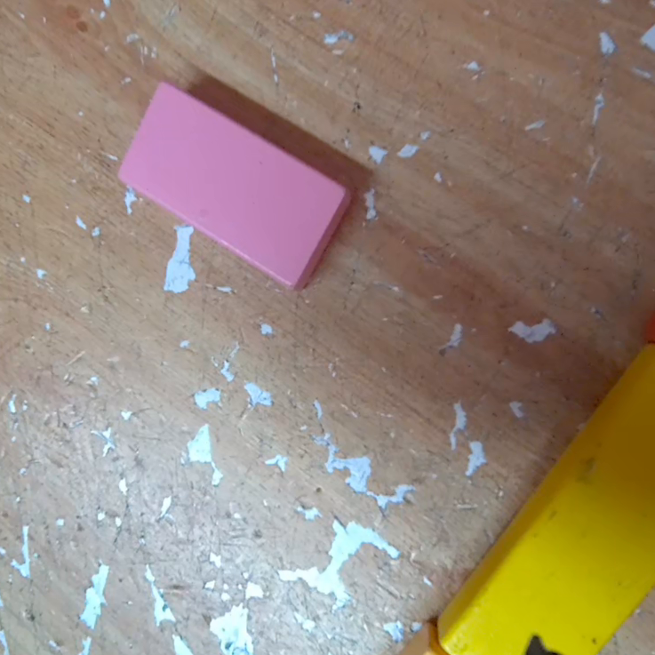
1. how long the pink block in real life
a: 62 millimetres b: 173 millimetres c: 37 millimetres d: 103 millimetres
a
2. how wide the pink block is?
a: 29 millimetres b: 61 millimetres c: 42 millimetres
a
